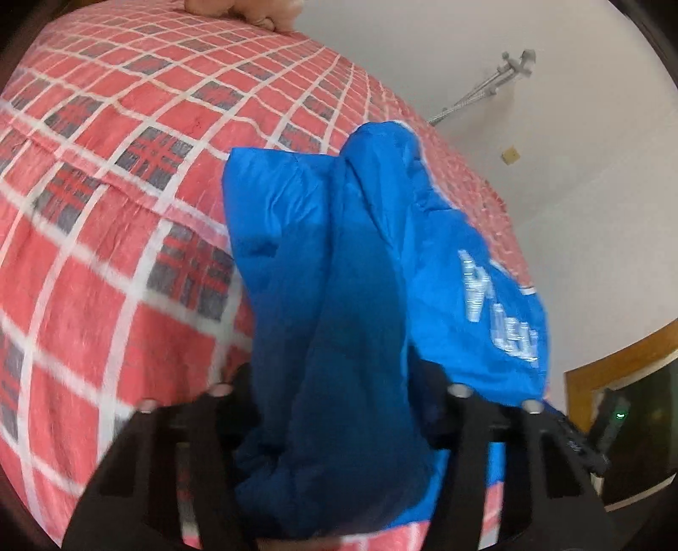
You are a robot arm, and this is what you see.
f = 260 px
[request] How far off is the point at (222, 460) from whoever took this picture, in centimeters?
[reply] Maybe 4.6 cm.
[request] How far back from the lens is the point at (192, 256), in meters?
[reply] Maybe 0.112 m.
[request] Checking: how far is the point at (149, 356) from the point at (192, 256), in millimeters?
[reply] 52 mm
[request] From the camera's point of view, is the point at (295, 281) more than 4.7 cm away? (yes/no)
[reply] Yes.
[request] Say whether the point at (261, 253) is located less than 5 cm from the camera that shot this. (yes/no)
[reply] No.
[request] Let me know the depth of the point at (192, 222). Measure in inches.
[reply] 4.6 in, roughly.
